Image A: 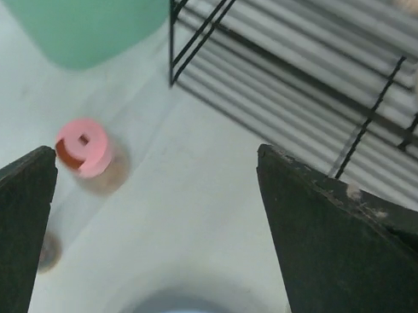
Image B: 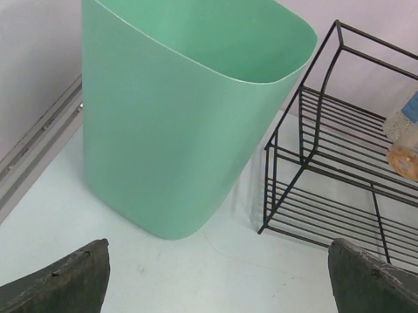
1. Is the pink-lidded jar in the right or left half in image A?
Left.
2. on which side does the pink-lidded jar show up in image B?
Right.
